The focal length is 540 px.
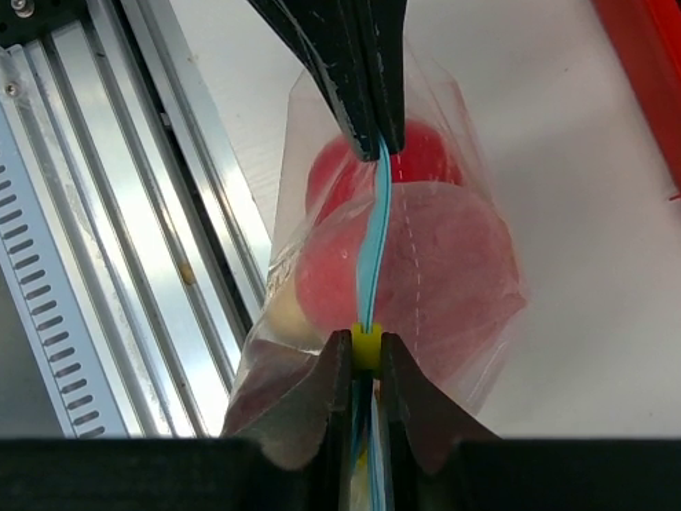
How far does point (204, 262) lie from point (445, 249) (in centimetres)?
22.1

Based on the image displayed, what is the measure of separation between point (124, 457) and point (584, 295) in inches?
12.99

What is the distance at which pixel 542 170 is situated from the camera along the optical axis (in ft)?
1.083

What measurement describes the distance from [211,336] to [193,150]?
0.122m

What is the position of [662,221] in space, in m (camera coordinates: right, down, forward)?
(0.198, -0.021, 0.319)

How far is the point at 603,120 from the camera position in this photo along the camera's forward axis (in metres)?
0.328

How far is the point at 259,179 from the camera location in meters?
0.353

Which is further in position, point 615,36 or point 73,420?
point 73,420

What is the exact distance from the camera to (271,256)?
1.140 ft

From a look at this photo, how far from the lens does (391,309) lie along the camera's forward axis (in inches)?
6.21

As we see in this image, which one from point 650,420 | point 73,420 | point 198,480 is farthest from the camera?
point 73,420

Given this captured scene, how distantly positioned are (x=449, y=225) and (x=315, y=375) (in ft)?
0.263

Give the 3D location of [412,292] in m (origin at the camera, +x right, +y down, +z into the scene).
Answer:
(0.022, 0.011, 0.160)

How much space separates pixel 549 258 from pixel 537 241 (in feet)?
0.042

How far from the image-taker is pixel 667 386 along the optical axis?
0.310m

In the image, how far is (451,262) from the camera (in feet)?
0.546

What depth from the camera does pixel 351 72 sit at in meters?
0.126

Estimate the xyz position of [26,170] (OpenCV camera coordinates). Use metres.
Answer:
(-0.210, -0.057, 0.373)

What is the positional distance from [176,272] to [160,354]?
2.13 inches

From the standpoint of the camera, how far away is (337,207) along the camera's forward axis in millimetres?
182

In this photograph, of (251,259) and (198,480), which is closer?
(198,480)

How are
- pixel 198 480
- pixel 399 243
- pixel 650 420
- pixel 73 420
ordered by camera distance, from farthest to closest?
pixel 73 420, pixel 650 420, pixel 399 243, pixel 198 480

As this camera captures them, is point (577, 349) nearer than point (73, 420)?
Yes
